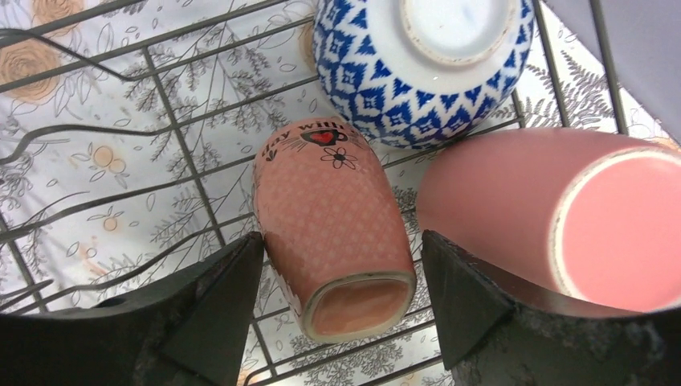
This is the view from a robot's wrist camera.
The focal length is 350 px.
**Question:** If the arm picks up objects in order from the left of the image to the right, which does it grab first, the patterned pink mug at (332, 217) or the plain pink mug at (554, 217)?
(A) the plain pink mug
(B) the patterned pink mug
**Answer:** B

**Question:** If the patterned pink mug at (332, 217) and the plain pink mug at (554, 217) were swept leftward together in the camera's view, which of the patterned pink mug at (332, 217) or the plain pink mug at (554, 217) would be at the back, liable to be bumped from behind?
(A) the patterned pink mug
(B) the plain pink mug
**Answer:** B

